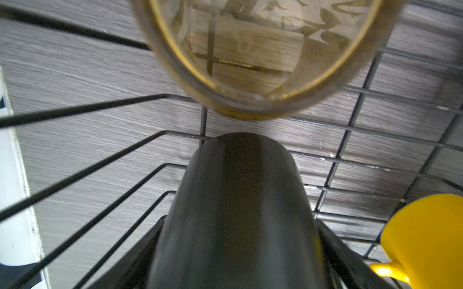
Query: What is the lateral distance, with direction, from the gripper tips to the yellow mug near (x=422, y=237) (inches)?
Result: 5.9 right
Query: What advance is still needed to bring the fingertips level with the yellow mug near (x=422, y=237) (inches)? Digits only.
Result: 0.7
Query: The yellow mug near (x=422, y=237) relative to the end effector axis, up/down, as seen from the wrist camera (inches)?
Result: 1.4 down
